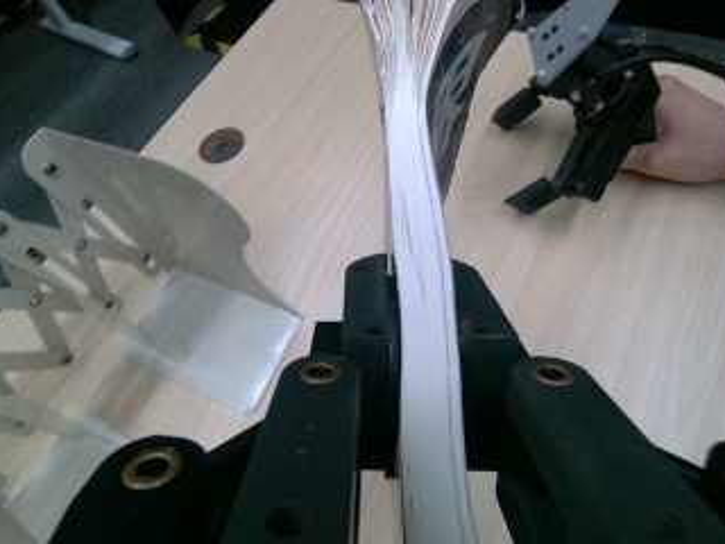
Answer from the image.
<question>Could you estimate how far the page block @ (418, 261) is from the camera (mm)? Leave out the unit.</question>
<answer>84</answer>
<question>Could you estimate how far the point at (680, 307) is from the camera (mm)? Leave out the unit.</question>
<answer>352</answer>
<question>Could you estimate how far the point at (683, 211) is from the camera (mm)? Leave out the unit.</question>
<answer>388</answer>
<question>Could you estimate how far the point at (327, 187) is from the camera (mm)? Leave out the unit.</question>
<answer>460</answer>
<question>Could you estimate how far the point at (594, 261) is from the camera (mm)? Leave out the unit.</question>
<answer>380</answer>
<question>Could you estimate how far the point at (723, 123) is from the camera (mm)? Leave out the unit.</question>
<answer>370</answer>
